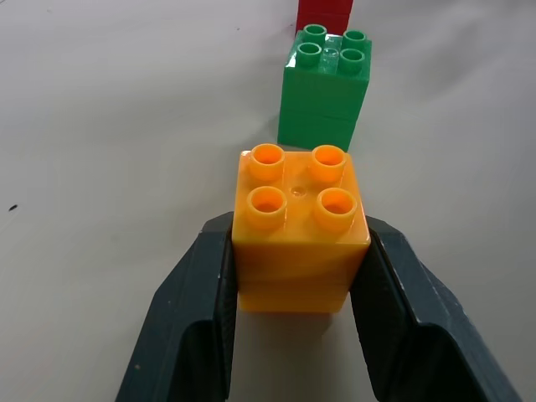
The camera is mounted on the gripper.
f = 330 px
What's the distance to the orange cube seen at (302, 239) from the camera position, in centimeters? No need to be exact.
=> 7 centimeters.
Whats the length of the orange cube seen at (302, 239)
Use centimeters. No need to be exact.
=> 4 centimeters.
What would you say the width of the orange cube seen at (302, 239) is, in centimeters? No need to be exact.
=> 3 centimeters.
